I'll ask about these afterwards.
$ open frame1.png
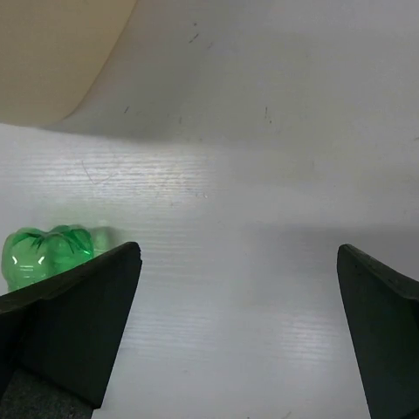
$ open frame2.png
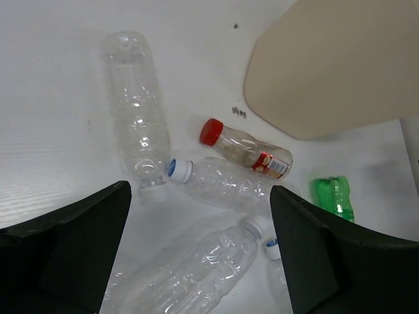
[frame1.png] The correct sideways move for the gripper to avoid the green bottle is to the right.
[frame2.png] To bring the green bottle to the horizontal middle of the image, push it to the left.
